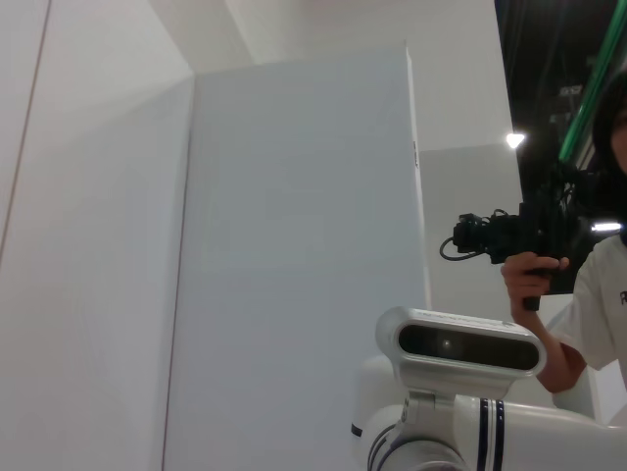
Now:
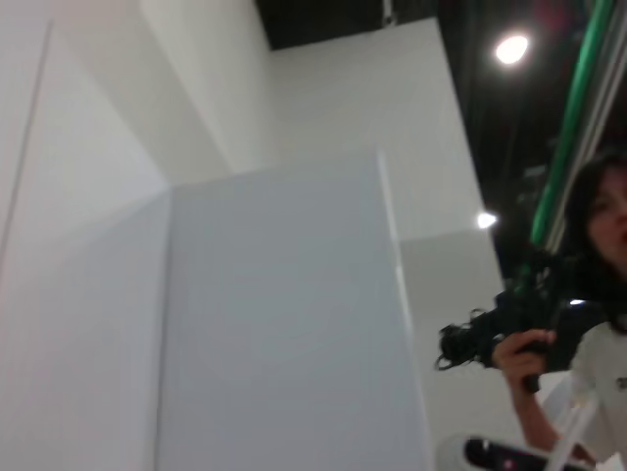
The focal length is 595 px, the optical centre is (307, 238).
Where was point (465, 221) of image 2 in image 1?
[494, 137]
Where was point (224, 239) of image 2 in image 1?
[246, 131]
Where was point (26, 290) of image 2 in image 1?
[53, 159]
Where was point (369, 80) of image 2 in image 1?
out of view
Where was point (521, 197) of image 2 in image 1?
[554, 118]
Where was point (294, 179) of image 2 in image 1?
[319, 72]
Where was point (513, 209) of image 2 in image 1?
[544, 129]
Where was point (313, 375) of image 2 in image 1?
[325, 266]
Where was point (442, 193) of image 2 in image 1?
[470, 105]
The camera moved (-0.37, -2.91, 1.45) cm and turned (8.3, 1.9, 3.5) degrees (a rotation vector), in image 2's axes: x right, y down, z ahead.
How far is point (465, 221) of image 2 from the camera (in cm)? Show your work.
Same point in image 1: (494, 137)
Lens distortion: small
With the camera's turn undone = (494, 137) rotated by (-8.3, -1.9, -3.5) degrees = (466, 214)
Disparity in y = 214 − 221 = -7 px, too small to triangulate
Depth ≈ 220.9 cm
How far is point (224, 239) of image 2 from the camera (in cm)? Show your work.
Same point in image 1: (246, 131)
Lens distortion: small
With the camera's turn undone = (246, 131) rotated by (-8.3, -1.9, -3.5) degrees = (223, 222)
Disparity in y = 222 − 239 = -17 px
Pixels from centre = 222 − 238 = -16 px
Depth = (focal length × move down − pixels from centre × move ahead) / disparity = (595 × (-2.91) − (-16) × 1.45) / (-17) = (-1731.45 − (-23.2)) / (-17) = -1708.25 / (-17) = 100.5 cm
